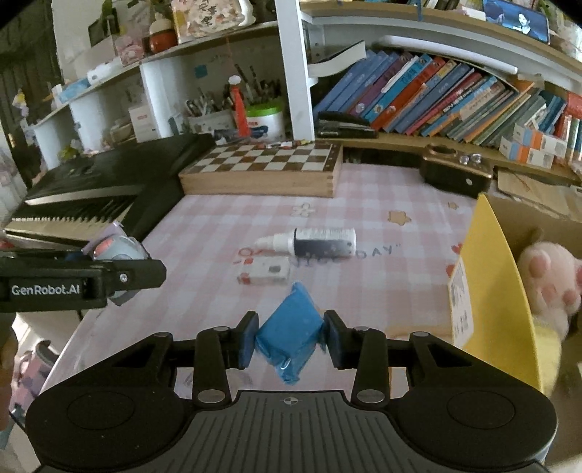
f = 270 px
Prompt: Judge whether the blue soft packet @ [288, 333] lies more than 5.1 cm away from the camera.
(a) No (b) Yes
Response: (b)

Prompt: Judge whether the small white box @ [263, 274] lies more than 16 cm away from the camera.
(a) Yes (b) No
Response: (a)

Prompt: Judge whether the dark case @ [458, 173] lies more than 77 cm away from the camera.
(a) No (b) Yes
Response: (a)

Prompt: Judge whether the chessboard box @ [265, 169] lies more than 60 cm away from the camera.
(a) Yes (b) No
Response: (b)

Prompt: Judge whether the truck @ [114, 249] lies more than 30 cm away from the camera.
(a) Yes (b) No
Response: (b)

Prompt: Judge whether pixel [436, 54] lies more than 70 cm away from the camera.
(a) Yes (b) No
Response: (b)

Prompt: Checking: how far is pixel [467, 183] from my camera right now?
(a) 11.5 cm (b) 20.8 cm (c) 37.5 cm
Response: (c)

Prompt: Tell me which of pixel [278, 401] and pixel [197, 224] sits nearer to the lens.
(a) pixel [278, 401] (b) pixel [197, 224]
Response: (a)

